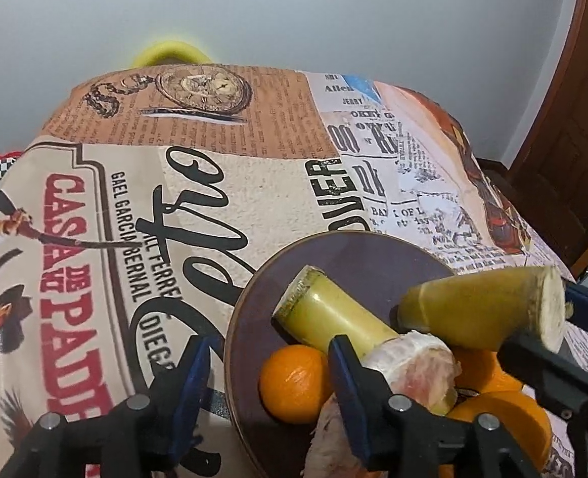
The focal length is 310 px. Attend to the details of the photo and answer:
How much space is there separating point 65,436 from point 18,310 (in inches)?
5.52

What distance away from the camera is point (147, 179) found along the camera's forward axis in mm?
253

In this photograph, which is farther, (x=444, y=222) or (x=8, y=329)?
(x=444, y=222)

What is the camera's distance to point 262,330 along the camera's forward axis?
0.503 ft

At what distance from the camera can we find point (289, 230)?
0.253 m

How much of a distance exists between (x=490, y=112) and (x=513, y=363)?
1.961m

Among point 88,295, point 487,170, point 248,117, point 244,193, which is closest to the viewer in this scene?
point 88,295

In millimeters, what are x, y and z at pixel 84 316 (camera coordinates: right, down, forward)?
(-126, 45, 152)

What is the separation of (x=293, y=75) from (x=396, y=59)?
39.59 inches

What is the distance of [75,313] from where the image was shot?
0.497 feet

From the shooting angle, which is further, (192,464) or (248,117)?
(248,117)

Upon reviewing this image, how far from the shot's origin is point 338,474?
88mm

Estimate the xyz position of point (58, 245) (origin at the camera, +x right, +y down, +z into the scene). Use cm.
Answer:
(-17.4, 0.1, 18.4)

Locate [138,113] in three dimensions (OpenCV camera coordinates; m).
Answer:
(-0.168, -0.143, 0.294)

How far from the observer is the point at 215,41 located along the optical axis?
3.057 ft

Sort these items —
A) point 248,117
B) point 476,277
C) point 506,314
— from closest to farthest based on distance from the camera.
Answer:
point 506,314, point 476,277, point 248,117

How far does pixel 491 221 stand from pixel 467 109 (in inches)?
60.40

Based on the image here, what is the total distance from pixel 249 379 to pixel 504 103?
207.7cm

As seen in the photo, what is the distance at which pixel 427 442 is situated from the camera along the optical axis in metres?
0.057

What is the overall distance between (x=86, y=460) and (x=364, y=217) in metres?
0.263

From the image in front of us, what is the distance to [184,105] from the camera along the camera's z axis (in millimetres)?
324

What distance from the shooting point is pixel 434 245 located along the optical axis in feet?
0.884

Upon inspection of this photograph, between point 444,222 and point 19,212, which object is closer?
point 19,212
